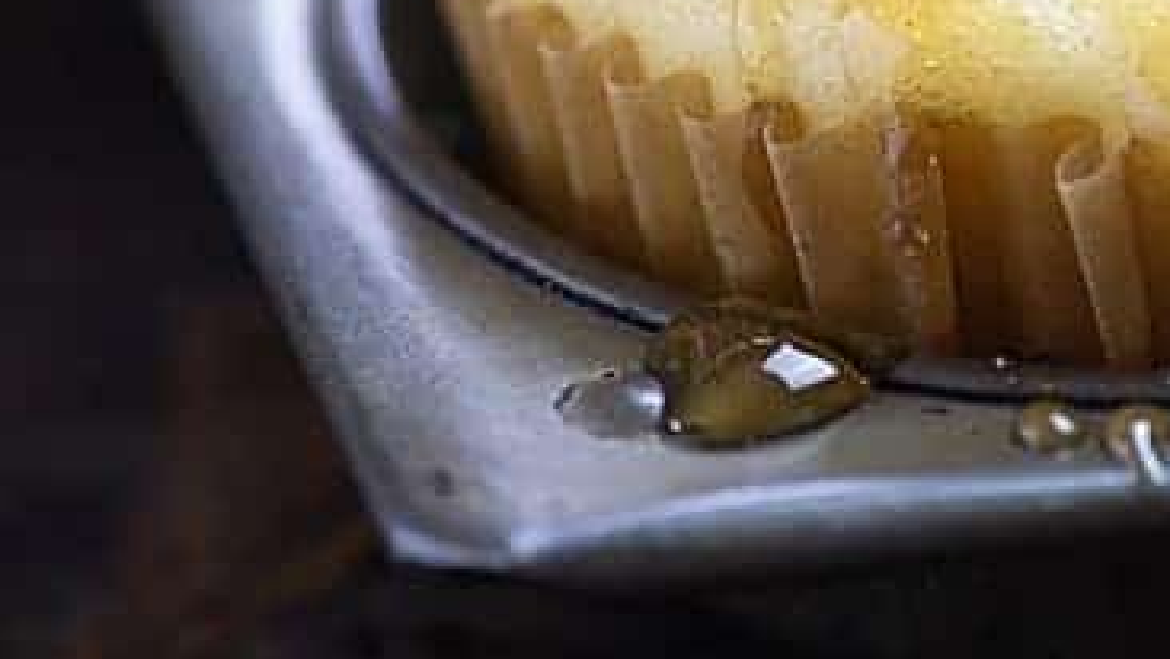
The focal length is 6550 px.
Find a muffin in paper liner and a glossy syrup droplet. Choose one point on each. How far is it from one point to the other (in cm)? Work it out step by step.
Muffin in paper liner: pixel (1139, 171), depth: about 30.1 cm
Glossy syrup droplet: pixel (752, 375), depth: about 29.9 cm
Difference in the image plane: about 2.0 cm
Depth difference = 30.1 - 29.9 = 0.2 cm
Total distance = sqrt(difference in the image plane^2 + depth difference^2) = sqrt(2.0^2 + 0.2^2) = 2.0 cm
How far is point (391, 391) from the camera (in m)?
0.298
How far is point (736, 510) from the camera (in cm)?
28.9
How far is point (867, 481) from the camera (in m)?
0.291
